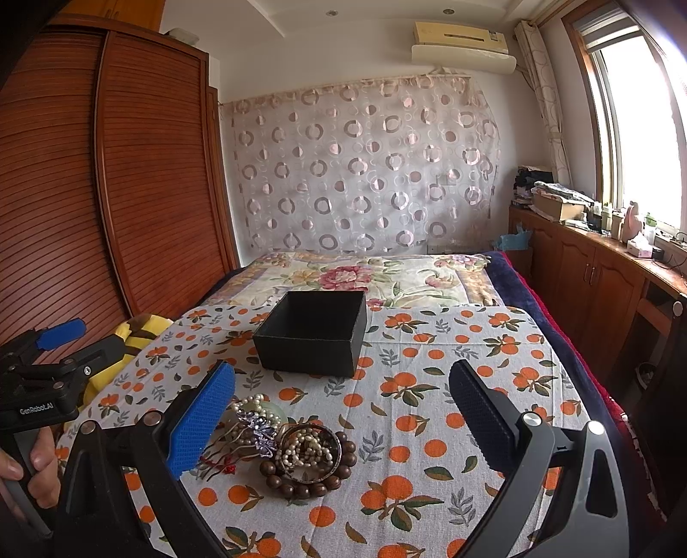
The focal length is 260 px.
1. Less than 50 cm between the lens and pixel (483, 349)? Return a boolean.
true
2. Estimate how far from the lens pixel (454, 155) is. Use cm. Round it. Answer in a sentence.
From the viewpoint of this photo, pixel (454, 155) is 178 cm away.
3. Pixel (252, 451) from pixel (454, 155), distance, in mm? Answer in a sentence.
The real-world distance between pixel (252, 451) and pixel (454, 155) is approximately 2223 mm.
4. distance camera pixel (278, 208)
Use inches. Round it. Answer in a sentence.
The distance between the lens and pixel (278, 208) is 88 in.
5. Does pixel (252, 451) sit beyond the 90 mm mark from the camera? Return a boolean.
true
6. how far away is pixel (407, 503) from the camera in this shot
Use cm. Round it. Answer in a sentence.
From where the picture was taken, pixel (407, 503) is about 16 cm away.
